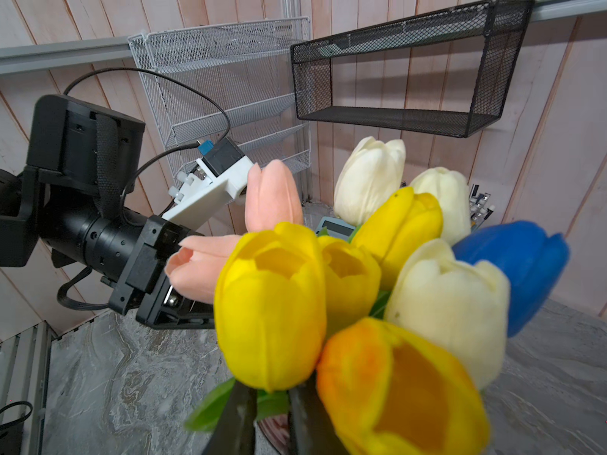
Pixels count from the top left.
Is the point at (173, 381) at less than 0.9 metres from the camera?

yes

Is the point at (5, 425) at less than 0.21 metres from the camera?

no

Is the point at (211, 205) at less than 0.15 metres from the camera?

no

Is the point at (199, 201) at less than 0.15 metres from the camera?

no

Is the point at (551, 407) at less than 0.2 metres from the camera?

no

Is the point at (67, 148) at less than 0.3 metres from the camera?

yes

